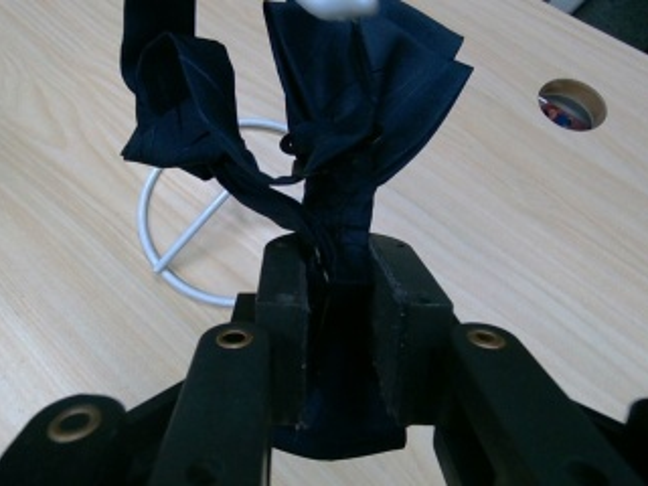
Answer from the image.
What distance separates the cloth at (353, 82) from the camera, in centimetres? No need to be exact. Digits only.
9

